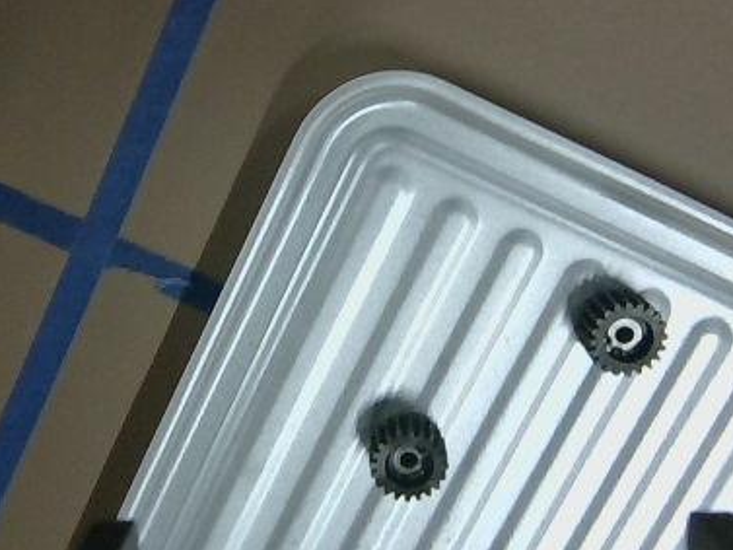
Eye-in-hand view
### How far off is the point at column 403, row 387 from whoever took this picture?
Roughly 25.9 cm.

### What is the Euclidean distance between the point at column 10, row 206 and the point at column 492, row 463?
Around 15.3 cm.

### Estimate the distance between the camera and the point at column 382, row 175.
Around 24.2 cm.

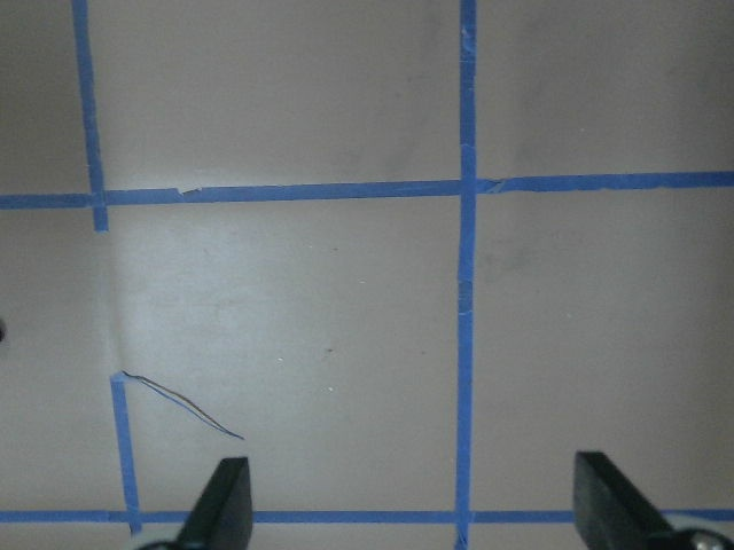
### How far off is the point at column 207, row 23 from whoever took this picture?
Roughly 33.5 cm.

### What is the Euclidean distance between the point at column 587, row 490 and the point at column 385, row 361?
Around 24.2 cm.

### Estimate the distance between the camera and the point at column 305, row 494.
Around 39.6 cm.

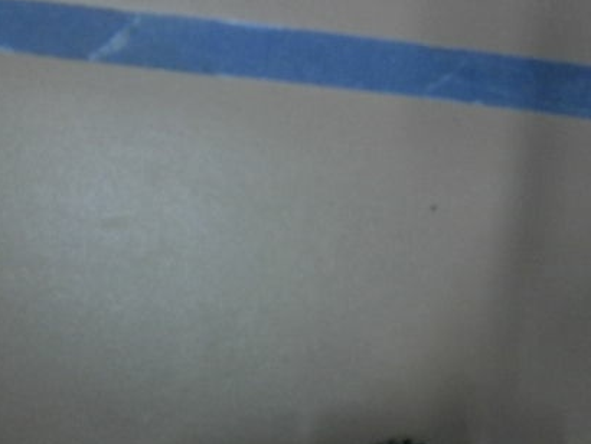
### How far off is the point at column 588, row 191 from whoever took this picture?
Roughly 12.9 cm.

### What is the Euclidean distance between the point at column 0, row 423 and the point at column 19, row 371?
Around 1.2 cm.

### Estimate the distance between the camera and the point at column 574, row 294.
Around 13.1 cm.

